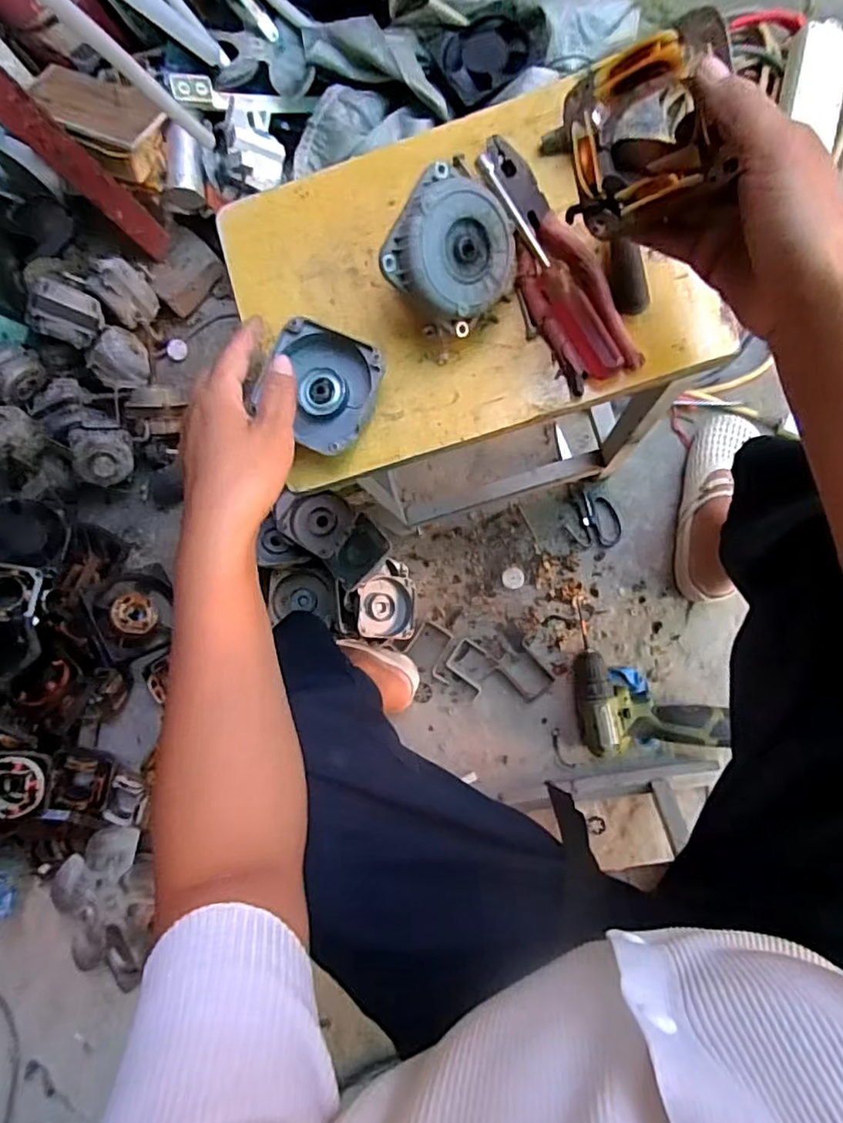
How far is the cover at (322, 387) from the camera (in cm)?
42.4
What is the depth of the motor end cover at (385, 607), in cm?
80.1
